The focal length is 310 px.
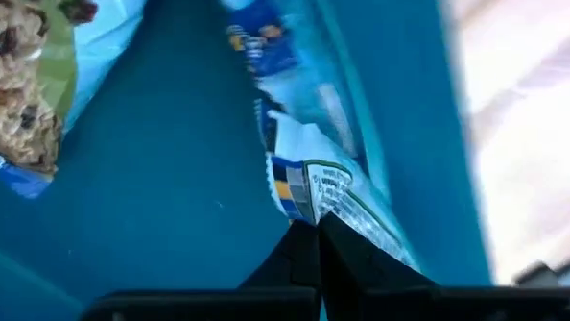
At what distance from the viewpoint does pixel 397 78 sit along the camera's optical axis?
13.3 centimetres

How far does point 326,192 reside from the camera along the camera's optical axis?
0.103m

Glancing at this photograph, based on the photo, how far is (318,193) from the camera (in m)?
0.100

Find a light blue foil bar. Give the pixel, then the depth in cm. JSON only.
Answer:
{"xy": [304, 133], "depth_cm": 10.7}

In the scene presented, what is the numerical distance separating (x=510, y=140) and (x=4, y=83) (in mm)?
237

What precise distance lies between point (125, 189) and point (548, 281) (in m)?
0.314

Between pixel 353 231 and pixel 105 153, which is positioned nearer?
pixel 353 231

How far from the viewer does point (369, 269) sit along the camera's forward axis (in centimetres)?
6.4

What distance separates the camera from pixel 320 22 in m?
0.112

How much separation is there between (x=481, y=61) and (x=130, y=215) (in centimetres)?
18.3

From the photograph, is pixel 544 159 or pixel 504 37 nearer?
pixel 504 37

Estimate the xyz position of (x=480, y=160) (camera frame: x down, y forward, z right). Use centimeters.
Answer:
(0.0, 18.0, 11.4)

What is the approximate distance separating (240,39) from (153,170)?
0.236 feet

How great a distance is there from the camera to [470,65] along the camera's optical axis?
146 mm

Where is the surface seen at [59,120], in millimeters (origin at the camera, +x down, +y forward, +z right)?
(-15, 116, -85)

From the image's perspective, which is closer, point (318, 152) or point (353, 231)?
point (353, 231)

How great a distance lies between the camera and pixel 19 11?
0.095 meters

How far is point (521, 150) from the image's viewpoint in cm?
18.3
